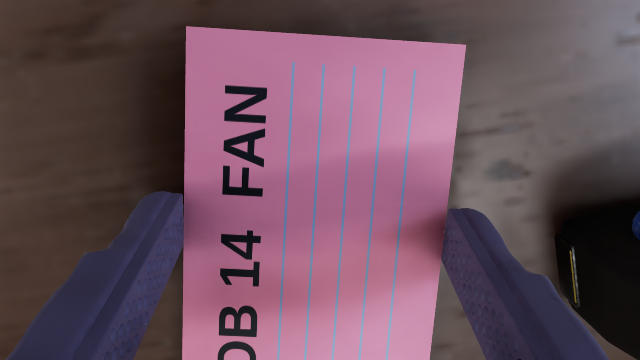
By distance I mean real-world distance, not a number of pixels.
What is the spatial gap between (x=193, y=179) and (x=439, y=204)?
0.071 metres

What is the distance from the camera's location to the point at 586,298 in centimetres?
17.6

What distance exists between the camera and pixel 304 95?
0.158 meters

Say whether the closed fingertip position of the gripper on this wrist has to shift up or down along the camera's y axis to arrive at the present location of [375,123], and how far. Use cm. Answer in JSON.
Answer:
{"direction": "up", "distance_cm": 2.9}

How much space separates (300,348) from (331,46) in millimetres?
91

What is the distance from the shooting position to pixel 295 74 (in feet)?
0.513

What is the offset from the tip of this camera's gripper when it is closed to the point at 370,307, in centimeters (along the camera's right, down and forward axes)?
(1.7, 2.5, 0.5)

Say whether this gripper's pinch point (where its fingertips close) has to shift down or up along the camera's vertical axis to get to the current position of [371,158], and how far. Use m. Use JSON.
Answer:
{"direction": "up", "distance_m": 0.020}

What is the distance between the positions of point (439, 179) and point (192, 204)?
7.1 centimetres

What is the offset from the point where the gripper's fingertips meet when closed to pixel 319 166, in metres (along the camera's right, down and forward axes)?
(0.001, -0.017, -0.005)

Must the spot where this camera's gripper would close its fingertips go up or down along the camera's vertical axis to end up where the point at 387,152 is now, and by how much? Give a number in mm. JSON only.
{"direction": "up", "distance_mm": 21}

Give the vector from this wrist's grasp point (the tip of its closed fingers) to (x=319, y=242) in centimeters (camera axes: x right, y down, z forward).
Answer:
(0.1, 0.5, 0.0)

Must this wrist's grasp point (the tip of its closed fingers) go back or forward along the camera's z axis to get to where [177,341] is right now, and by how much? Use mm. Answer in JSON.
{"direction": "forward", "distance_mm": 29}

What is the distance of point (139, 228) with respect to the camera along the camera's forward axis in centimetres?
13.9

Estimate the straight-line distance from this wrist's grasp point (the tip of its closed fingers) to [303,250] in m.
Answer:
0.008

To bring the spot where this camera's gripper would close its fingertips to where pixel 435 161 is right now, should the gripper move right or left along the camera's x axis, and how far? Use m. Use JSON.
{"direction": "right", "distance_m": 0.034}

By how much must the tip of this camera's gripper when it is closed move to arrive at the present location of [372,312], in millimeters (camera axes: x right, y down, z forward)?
(17, 26, 5)

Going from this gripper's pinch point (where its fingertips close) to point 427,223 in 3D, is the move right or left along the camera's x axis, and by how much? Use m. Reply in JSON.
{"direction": "right", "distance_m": 0.033}

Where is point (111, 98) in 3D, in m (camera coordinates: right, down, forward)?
(-0.065, -0.025, 0.177)

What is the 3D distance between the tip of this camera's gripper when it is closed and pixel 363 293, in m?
0.025
